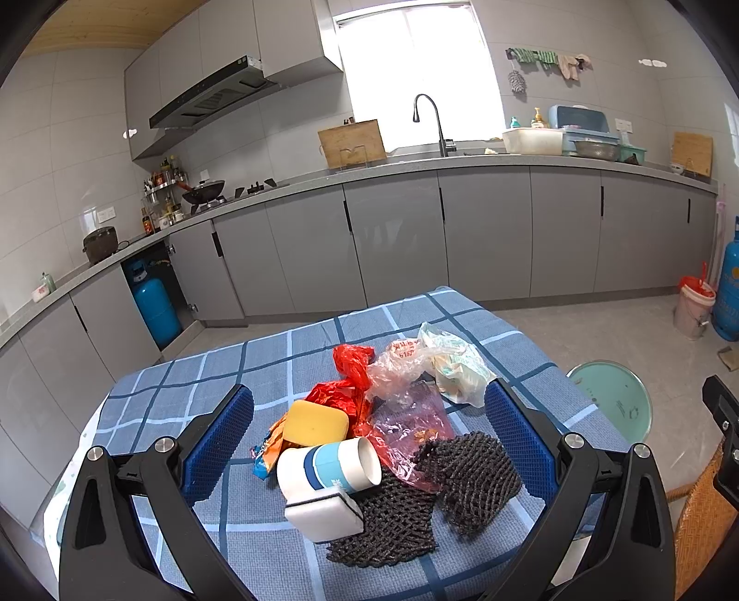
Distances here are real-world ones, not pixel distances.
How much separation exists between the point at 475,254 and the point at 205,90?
1.796 m

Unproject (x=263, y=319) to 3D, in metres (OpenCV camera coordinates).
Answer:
(-0.646, 0.100, 1.718)

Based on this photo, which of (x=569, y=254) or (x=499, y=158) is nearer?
(x=499, y=158)

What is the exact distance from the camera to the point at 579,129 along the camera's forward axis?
960 mm

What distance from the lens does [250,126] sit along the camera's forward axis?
1646 mm

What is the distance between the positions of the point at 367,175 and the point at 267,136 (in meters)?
1.046

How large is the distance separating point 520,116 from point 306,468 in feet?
6.444

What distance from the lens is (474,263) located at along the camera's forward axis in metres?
1.278

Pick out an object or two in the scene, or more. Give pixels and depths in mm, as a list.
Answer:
- blue checked tablecloth [194, 384]: 485 mm
- white block [324, 513]: 195 mm
- yellow sponge [315, 423]: 294 mm
- tipped white-and-blue paper cup [328, 467]: 228 mm

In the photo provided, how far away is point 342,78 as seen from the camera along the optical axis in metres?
1.400

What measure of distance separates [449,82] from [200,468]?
1.969m

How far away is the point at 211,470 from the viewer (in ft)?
0.231

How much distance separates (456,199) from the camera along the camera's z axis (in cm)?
115.1

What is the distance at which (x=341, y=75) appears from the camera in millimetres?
1388

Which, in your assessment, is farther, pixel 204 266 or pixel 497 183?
pixel 204 266

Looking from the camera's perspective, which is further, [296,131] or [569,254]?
[296,131]

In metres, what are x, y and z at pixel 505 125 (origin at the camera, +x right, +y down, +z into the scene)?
(0.862, -1.103, 1.356)

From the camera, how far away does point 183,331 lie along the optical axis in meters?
1.790
